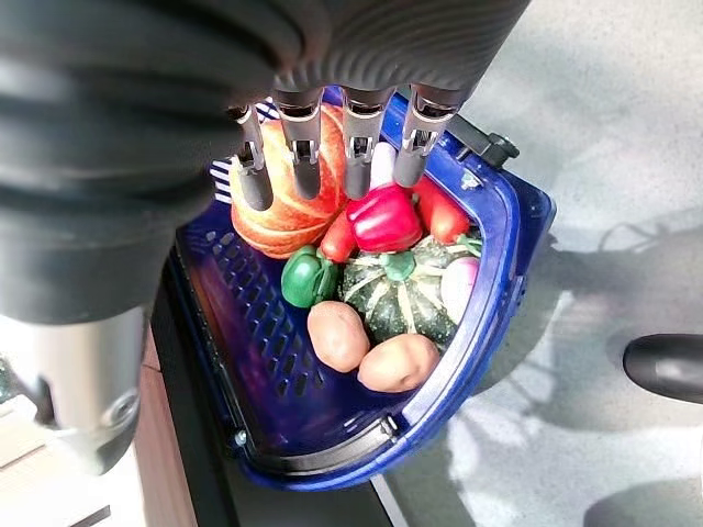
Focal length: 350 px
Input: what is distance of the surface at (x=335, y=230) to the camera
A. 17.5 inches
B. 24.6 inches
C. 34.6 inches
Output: A.
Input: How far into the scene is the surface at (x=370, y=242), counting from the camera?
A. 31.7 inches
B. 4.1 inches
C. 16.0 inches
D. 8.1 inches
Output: C.
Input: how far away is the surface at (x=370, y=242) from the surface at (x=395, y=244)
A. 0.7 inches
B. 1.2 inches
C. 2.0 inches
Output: B.
